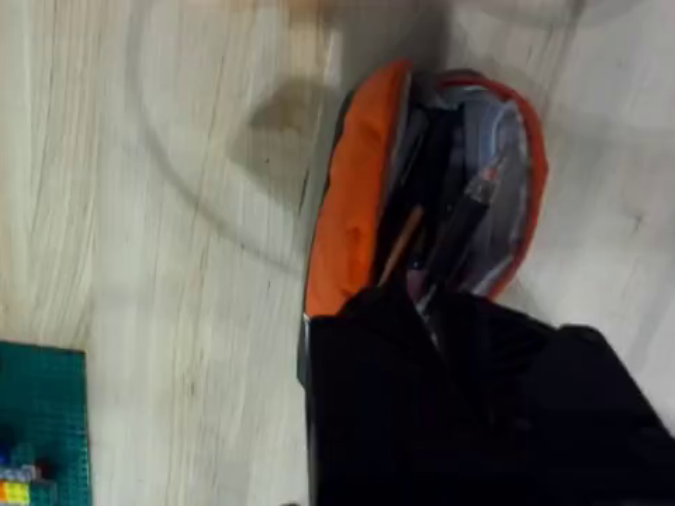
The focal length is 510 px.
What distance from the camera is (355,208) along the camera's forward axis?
9.84 inches

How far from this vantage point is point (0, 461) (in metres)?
0.374

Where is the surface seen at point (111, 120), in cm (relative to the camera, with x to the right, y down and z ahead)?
(-14.5, -8.5, 31.9)

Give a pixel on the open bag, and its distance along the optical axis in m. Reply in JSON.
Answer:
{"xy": [342, 212], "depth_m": 0.258}

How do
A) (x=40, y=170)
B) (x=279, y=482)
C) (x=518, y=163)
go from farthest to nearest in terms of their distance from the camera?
(x=279, y=482)
(x=40, y=170)
(x=518, y=163)

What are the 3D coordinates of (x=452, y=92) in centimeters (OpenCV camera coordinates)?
(6.1, -8.6, 27.9)

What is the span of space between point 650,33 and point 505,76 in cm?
8.0

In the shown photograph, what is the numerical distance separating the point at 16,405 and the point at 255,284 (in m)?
0.219

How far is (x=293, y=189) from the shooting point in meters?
0.332

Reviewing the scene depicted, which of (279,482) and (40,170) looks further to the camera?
(279,482)

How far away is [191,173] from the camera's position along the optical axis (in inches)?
12.97

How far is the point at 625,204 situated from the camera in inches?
13.17

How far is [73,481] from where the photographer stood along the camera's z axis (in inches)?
15.94

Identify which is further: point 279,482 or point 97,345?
point 279,482

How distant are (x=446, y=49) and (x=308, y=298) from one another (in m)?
0.167

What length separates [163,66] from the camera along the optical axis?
1.016 ft

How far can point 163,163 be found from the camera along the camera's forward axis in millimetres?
328

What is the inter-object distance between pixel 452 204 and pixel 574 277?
0.111 meters
